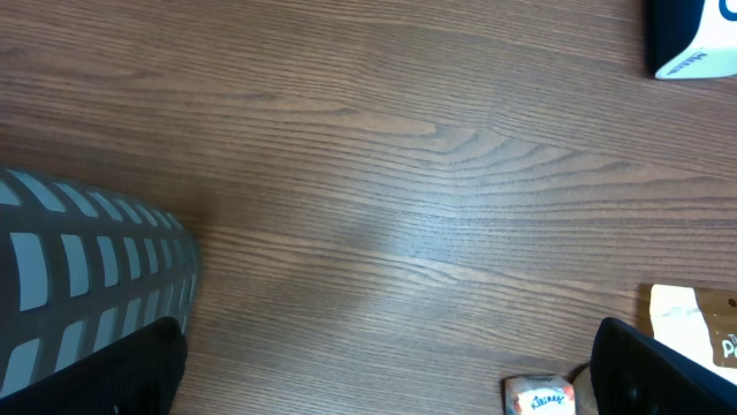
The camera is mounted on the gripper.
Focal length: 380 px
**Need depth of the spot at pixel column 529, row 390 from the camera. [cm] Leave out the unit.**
30.9

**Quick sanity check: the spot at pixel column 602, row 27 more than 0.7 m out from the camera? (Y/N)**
N

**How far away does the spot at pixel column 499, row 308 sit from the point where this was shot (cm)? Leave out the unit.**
33.7

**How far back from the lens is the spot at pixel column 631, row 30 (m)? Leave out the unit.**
0.355

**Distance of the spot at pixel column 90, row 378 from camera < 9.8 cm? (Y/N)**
Y

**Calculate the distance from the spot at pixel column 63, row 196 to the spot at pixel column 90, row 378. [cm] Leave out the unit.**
14.3

